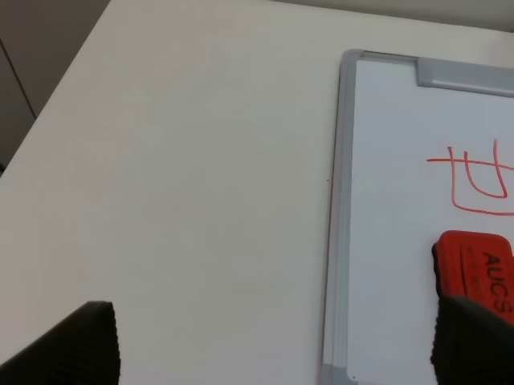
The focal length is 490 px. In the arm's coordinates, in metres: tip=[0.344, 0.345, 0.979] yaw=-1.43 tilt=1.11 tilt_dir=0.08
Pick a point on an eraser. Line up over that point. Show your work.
Eraser: pixel (478, 265)
Where the gripper would land: below the picture
Error right in the picture ~ 0.190 m
Error up in the picture ~ 0.147 m
Picture right, in the arm's axes = (cos(yaw), sin(yaw)) = (cos(-1.43), sin(-1.43)) = (0.140, -0.990)
Picture up, in the arm's axes = (-sin(yaw), cos(yaw)) = (0.990, 0.140)
Move = error right * picture right + error up * picture up = 0.190 * (0.140, -0.990) + 0.147 * (0.990, 0.140) = (0.172, -0.168) m
New position = tip + move = (0.344, 0.345) + (0.172, -0.168) = (0.516, 0.177) m
Length of the move = sqrt(0.172**2 + (-0.168)**2) = 0.240 m
Already lined up (within 0.02 m)? 0.240 >= 0.02, so no
